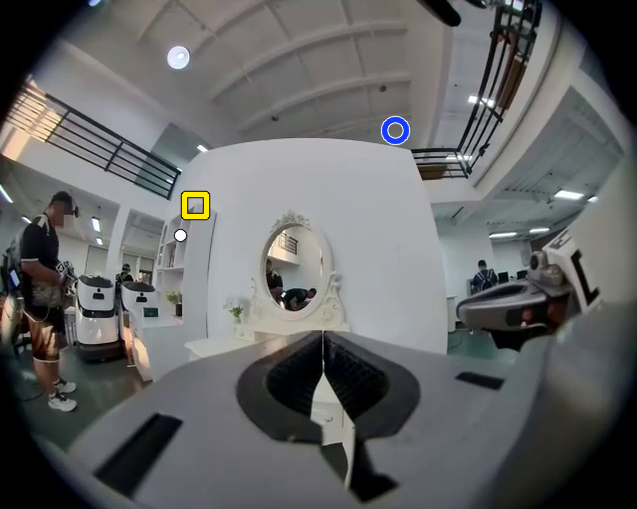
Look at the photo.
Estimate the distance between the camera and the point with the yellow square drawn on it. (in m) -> 1.22 metres
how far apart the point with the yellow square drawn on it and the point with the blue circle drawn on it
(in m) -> 5.78 metres
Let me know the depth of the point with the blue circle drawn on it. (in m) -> 3.76 metres
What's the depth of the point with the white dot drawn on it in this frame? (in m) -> 1.26 metres
